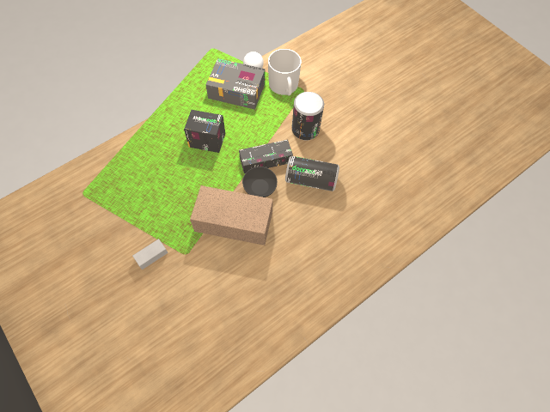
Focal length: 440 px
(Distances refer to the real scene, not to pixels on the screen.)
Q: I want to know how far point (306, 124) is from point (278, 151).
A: roughly 9.7 centimetres
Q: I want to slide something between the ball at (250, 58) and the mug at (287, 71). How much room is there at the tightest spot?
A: roughly 2.7 centimetres
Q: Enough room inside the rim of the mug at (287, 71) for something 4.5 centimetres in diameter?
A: yep
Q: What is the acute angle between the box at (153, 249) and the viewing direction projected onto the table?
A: roughly 51°
